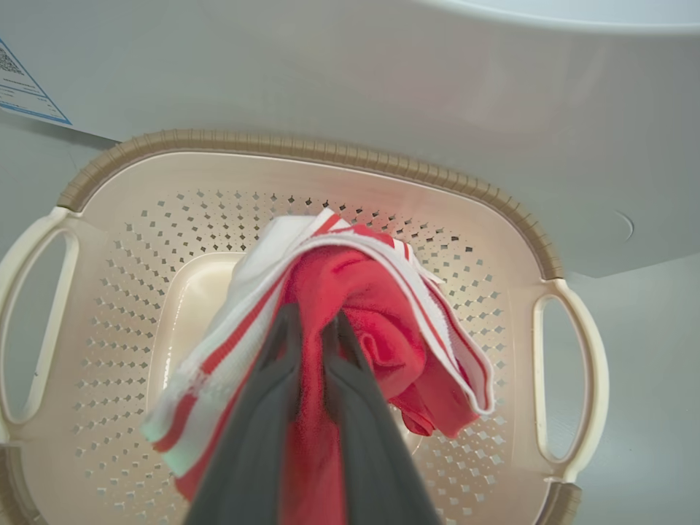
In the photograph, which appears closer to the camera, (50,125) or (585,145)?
(585,145)

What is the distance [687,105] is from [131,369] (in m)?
0.348

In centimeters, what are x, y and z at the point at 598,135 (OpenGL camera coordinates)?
(13.4, 6.9, -20.4)

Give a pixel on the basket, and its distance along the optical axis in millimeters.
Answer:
(303, 146), 205 millimeters

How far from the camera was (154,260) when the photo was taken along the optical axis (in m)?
0.252

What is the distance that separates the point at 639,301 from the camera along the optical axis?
428 millimetres

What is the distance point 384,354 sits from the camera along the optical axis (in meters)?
0.108

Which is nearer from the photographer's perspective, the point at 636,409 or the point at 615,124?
the point at 615,124

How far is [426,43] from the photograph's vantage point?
16.5 cm

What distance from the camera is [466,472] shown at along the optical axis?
0.695 feet

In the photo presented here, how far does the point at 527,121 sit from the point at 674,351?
0.402 m

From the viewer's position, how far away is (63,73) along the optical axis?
217 millimetres

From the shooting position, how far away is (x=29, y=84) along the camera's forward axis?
0.231 meters

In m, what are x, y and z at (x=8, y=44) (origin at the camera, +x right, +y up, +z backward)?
(-0.208, 0.135, -0.197)

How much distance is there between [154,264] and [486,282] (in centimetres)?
23.4

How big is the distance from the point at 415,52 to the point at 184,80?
0.136m

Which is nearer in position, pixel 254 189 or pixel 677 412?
pixel 254 189

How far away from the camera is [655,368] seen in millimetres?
413
